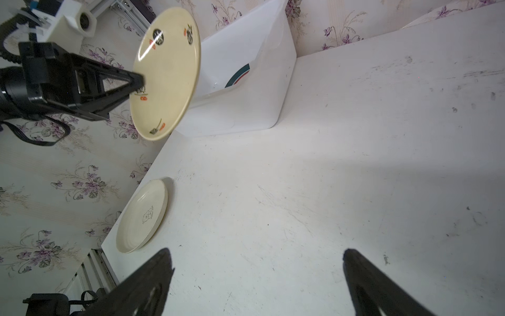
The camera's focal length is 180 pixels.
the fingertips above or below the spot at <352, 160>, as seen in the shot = below
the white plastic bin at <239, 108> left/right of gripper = left
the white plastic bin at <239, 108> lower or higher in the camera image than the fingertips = higher
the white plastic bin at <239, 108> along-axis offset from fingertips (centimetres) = 32.0
